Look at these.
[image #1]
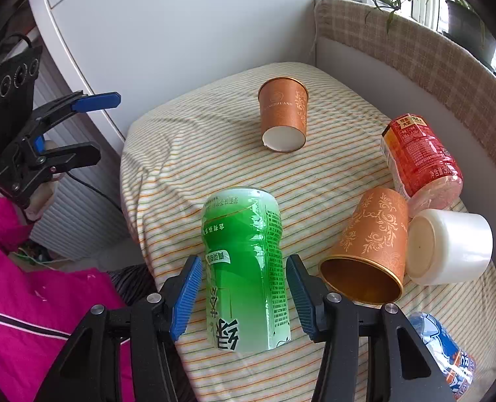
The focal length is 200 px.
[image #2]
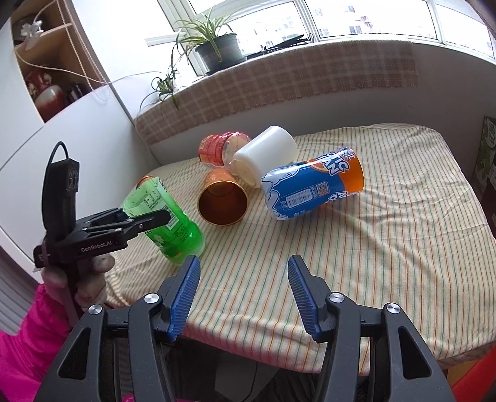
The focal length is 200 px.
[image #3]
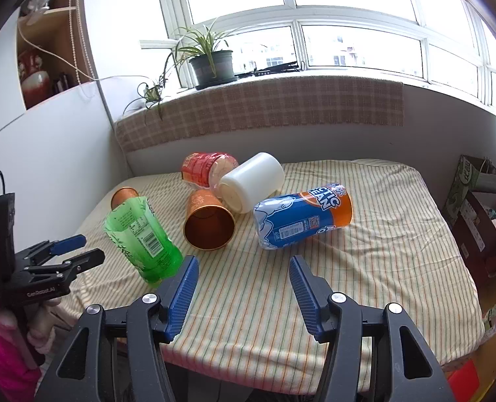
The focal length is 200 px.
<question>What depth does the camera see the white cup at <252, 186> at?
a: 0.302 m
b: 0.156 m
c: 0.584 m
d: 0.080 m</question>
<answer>a</answer>
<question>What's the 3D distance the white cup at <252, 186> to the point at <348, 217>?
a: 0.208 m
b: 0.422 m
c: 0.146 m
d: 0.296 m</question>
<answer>c</answer>
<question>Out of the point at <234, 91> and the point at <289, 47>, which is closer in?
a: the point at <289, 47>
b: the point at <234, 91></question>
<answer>b</answer>
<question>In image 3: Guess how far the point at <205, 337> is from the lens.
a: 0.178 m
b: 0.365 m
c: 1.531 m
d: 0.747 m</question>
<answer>a</answer>
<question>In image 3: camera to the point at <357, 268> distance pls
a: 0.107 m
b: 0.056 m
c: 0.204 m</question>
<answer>c</answer>
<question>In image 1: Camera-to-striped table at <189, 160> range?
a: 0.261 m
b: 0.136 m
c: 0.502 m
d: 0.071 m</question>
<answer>a</answer>
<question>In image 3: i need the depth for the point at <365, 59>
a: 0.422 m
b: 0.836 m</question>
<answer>b</answer>
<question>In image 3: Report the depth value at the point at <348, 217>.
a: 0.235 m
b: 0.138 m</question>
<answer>a</answer>
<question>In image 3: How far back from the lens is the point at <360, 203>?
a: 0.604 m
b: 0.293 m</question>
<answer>b</answer>
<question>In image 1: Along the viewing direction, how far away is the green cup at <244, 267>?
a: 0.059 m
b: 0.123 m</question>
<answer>b</answer>
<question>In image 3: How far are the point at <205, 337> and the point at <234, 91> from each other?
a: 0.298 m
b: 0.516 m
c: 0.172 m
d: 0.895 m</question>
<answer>b</answer>
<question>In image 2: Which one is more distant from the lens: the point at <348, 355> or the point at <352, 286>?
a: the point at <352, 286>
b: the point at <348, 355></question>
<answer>a</answer>
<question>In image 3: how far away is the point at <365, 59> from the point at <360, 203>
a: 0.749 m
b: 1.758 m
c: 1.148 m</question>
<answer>c</answer>
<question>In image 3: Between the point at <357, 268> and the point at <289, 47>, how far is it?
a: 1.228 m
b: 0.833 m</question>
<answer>a</answer>
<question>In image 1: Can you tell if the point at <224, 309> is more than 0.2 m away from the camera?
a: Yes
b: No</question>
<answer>b</answer>
